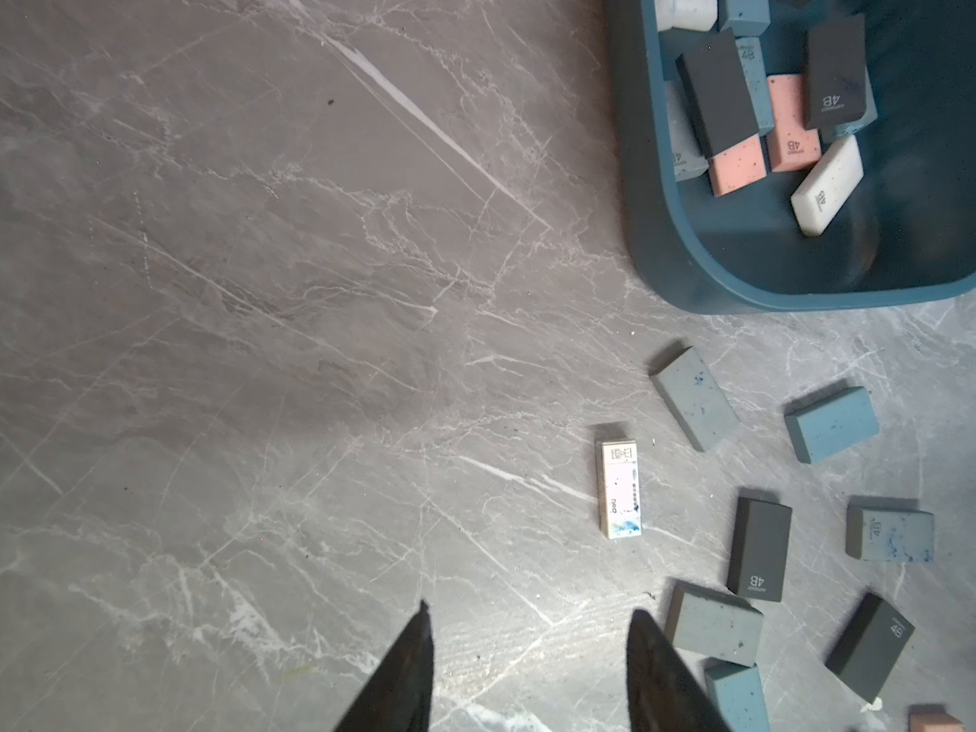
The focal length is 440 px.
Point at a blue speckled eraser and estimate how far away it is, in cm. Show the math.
Pixel: (833, 424)
Edge pixels: (793, 443), (872, 408)
Size in pixels = sqrt((872 - 793)^2 + (443 - 408)^2) = 86 px
Physical size ≈ 4.8 cm
Distance = focal length * physical size / size in pixels = 440 * 4.8 / 86 = 24.6 cm
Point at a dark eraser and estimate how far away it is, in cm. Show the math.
Pixel: (764, 520)
Edge pixels: (731, 546), (787, 553)
Size in pixels = sqrt((787 - 731)^2 + (553 - 546)^2) = 56 px
Physical size ≈ 2.7 cm
Distance = focal length * physical size / size in pixels = 440 * 2.7 / 56 = 21.2 cm
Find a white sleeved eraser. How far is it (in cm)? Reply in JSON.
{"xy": [833, 178], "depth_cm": 22.5}
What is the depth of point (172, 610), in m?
0.186
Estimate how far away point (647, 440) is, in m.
0.223
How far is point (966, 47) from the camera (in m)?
0.195
